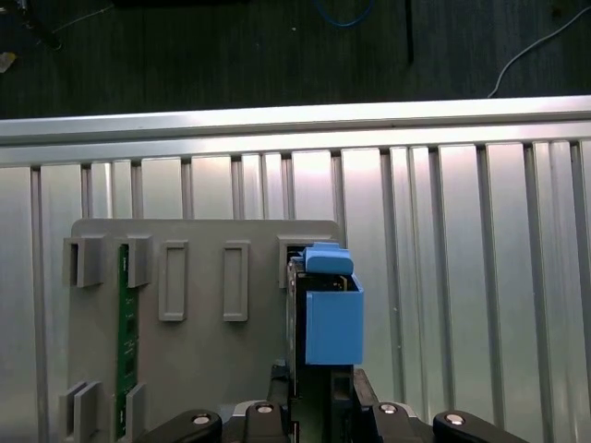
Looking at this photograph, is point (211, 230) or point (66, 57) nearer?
point (211, 230)

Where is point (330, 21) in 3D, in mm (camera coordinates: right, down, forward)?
(109, -651, 1153)

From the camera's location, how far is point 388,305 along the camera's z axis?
0.957 ft

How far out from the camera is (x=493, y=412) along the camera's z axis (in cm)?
29.2

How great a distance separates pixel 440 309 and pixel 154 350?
0.742 feet

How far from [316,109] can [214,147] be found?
87mm

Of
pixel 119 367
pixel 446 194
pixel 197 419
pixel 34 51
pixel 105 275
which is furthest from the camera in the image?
pixel 34 51

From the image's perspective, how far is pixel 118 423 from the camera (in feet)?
0.833

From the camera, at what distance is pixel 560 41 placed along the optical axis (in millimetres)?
1184

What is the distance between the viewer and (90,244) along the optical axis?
0.867 feet

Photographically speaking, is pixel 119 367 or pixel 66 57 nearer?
pixel 119 367

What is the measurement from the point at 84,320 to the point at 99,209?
0.086 m

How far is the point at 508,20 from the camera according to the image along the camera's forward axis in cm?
118.0

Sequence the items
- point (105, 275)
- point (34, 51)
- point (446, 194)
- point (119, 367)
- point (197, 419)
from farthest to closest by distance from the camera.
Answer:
point (34, 51) → point (446, 194) → point (105, 275) → point (119, 367) → point (197, 419)

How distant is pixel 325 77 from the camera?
3.754 feet

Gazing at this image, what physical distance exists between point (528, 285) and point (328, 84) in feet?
3.232

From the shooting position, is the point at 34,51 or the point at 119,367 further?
the point at 34,51

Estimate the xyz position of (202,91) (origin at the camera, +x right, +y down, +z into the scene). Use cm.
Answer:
(-28.9, -41.7, 112.8)

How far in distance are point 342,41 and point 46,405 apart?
1.183 m

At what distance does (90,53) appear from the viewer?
1122 mm

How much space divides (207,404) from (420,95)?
1.136m

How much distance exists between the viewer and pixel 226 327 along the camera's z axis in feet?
0.911

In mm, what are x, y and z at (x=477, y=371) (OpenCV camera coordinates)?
(147, 117, 292)
